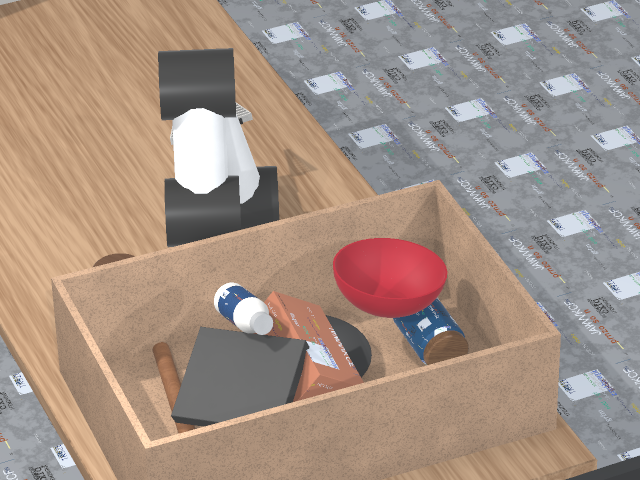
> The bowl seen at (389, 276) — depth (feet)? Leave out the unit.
12.7
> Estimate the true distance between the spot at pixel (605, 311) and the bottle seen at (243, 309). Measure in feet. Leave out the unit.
4.6
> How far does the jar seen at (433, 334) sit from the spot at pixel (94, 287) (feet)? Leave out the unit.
1.6
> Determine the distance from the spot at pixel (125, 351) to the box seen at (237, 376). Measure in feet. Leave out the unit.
0.8
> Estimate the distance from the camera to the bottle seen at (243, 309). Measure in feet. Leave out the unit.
12.1
